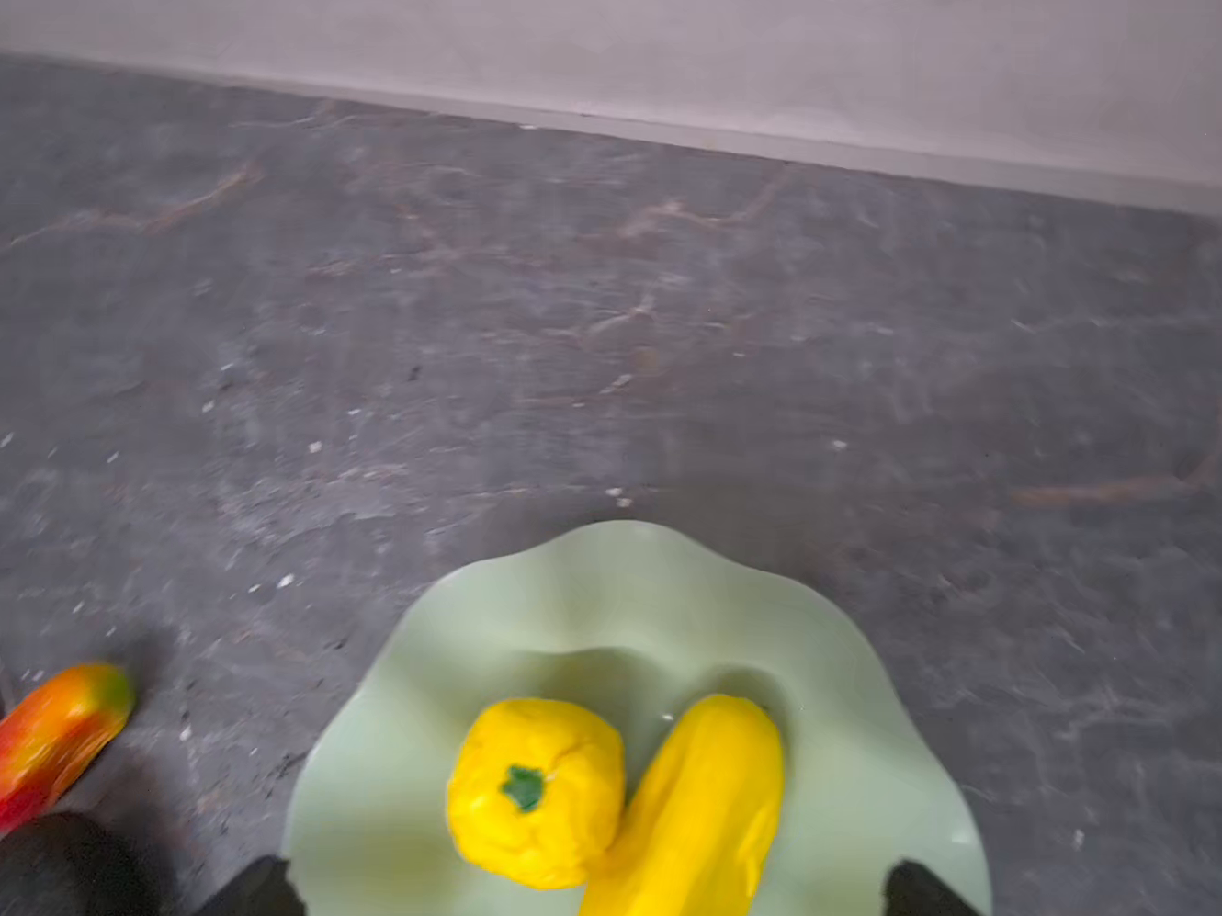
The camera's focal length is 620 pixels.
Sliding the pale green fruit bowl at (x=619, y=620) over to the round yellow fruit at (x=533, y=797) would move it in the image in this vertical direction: down.
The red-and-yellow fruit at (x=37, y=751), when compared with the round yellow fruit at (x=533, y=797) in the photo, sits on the left.
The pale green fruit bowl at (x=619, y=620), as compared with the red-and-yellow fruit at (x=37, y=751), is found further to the right in the image.
